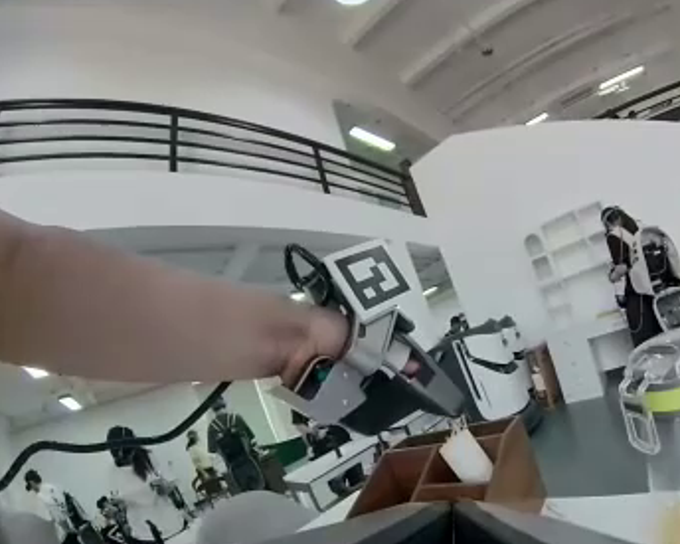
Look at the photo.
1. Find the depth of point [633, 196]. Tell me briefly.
Roughly 2.0 m from the viewpoint.
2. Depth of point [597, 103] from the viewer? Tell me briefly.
I'd say 5.3 m.
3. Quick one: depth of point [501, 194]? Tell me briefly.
That's 3.2 m.
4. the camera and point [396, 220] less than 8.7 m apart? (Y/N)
Y
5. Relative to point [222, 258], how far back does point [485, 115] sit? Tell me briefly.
Around 3.3 m deeper.
